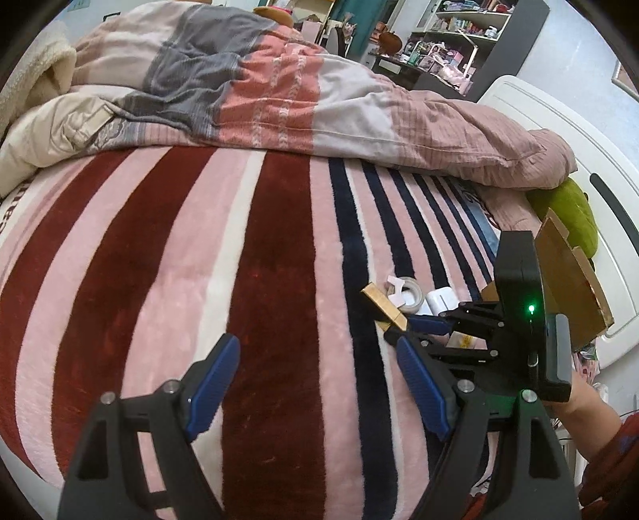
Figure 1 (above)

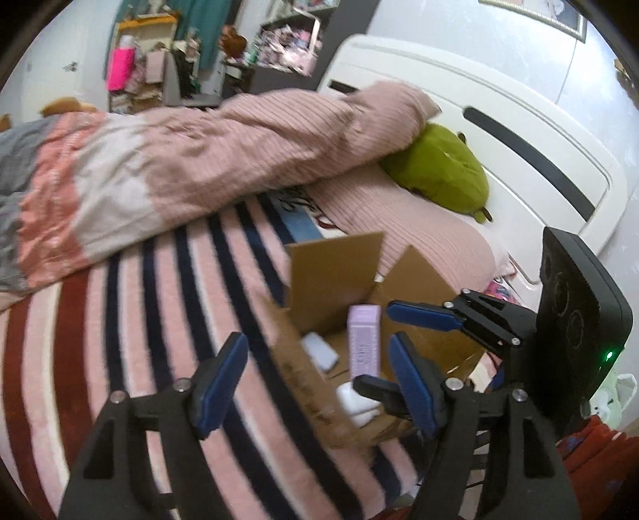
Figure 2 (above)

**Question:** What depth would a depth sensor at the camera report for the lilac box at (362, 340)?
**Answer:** 29.6 cm

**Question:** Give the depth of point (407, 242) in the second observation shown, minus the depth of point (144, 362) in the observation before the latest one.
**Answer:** 32.2 cm

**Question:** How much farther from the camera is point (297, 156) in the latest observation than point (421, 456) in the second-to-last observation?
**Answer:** 26.3 cm

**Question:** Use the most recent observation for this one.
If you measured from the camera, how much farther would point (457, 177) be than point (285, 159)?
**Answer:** 10.9 cm

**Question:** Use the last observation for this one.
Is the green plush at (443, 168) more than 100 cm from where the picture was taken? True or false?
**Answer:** False

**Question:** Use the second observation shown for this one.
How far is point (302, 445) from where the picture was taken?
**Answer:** 23.9 cm

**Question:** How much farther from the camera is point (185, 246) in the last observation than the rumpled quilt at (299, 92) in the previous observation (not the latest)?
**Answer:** 7.0 cm

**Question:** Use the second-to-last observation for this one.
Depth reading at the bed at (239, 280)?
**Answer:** 20.6 cm

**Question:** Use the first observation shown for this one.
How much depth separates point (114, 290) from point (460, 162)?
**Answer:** 26.3 cm

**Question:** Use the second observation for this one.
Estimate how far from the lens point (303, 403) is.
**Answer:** 26.0 cm

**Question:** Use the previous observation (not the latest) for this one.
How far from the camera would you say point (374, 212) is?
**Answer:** 34.3 cm

